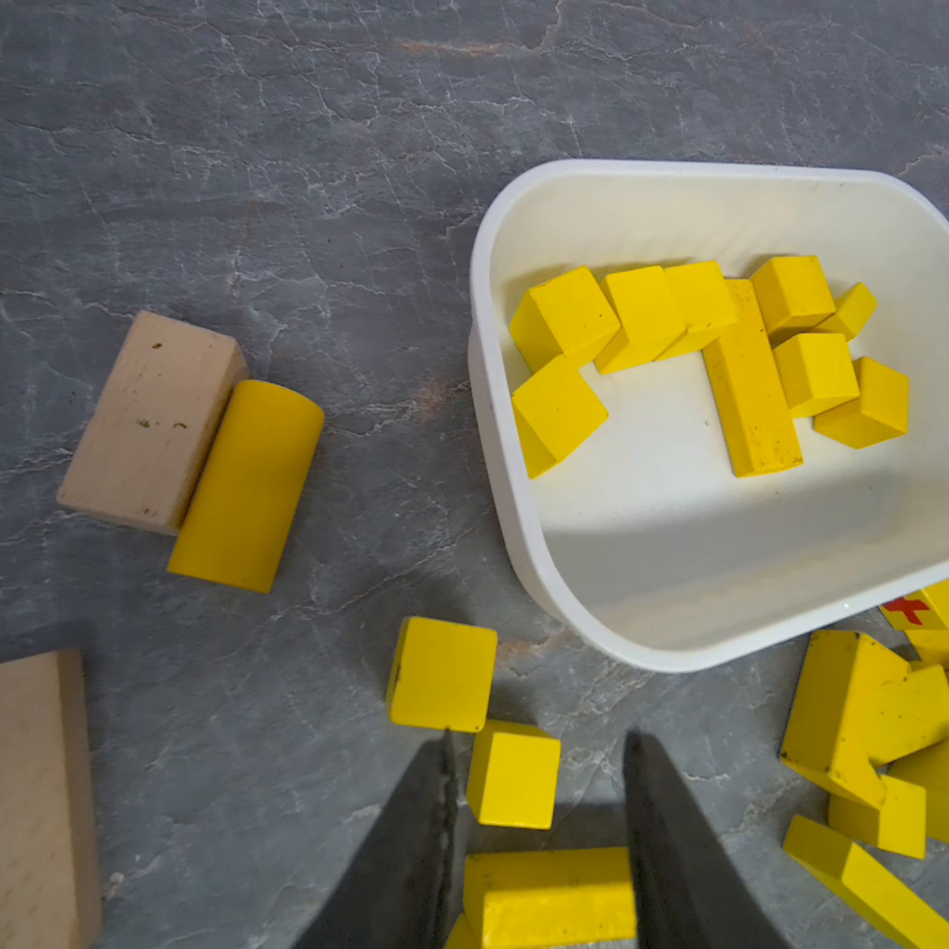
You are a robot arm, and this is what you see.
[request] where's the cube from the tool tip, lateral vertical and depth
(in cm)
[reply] 0.5 centimetres to the left, 7.6 centimetres down and 4.6 centimetres forward, relative to the hand.
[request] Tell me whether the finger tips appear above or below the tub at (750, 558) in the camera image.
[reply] In the camera image, the finger tips are below the tub at (750, 558).
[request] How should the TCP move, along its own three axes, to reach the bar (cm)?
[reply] The fingertips need to go 0.6 centimetres to the right, 9.4 centimetres down and 2.8 centimetres forward.
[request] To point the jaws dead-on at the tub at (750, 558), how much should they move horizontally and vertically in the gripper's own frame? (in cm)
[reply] The sideways and vertical offset from the gripper's axis to the tub at (750, 558) is 10.4 centimetres to the right and 6.1 centimetres down.
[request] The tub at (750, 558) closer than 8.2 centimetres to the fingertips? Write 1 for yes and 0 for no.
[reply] 0
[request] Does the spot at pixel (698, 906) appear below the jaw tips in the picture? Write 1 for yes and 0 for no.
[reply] 1.
